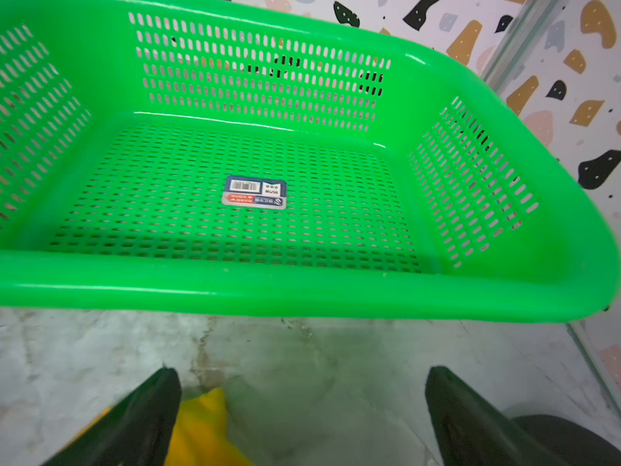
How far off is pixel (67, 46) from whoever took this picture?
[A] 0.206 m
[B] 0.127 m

A

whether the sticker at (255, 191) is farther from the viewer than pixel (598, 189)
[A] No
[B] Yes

A

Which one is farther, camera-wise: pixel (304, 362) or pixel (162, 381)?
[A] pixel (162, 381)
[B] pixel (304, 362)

B

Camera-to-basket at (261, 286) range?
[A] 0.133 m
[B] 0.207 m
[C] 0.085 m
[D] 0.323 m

C

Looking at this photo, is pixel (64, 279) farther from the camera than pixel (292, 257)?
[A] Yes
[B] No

B

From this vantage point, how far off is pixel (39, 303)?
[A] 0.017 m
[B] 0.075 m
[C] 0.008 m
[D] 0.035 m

B

